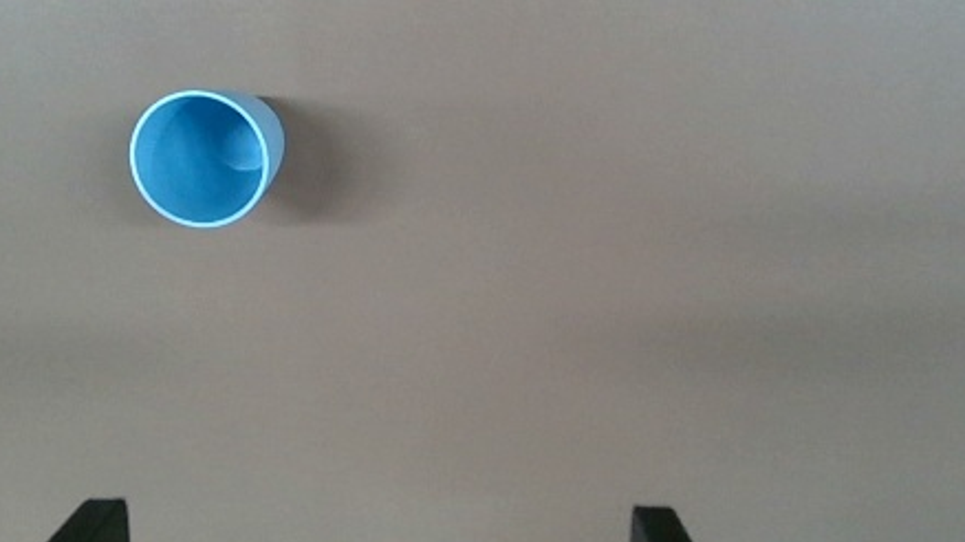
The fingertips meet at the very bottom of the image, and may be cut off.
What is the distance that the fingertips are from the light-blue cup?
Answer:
44.8 cm
